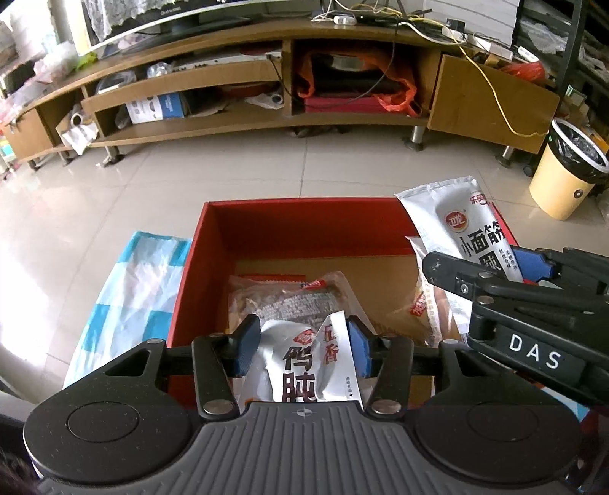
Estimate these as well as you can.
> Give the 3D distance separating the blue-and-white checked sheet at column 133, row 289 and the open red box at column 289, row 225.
Roughly 180mm
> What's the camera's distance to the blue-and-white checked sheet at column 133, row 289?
Roughly 262mm
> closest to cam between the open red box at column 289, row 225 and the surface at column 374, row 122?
The open red box at column 289, row 225
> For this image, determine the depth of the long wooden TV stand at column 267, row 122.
Roughly 745mm
